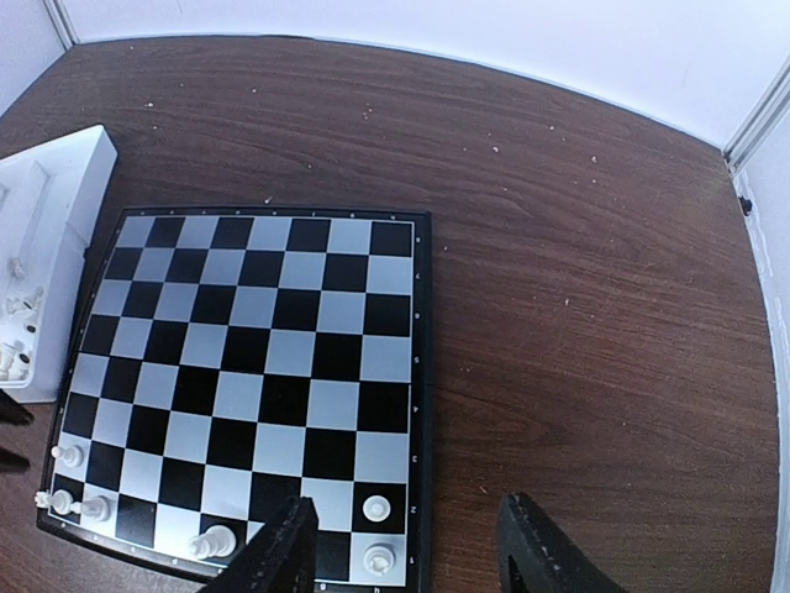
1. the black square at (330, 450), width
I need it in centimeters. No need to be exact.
3
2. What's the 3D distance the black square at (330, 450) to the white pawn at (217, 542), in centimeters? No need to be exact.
9
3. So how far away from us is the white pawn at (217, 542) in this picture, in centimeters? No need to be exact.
20
